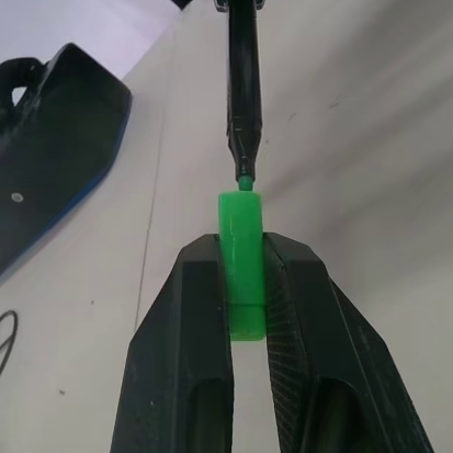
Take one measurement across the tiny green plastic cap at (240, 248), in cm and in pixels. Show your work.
Physical span ≈ 3.2 cm
Edge pixels: (239, 191), (244, 340)
Span in pixels = √((244 − 239)² + (340 − 191)²) = 149 px
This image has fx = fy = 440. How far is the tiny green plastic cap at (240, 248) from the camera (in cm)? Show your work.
Depth = focal length × physical span ÷ span in pixels = 440 × 3.2 ÷ 149 = 9.4 cm
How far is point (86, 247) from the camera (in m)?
0.440
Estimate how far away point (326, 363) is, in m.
0.061
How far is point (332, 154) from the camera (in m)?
0.219
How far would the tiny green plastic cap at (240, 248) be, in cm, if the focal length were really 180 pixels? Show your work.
Depth = focal length × physical span ÷ span in pixels = 180 × 3.2 ÷ 149 = 3.9 cm
